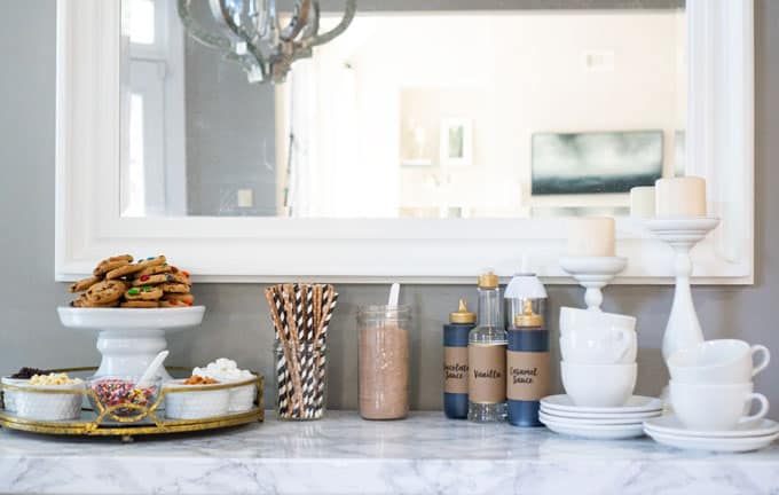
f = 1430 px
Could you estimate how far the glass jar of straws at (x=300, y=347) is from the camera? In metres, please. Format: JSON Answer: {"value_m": 2.04}
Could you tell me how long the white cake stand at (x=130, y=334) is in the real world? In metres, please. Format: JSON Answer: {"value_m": 0.19}
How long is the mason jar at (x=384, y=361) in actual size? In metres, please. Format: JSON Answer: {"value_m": 0.16}
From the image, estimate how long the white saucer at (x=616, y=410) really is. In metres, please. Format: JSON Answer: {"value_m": 0.17}
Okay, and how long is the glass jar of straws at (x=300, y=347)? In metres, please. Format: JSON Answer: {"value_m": 0.20}
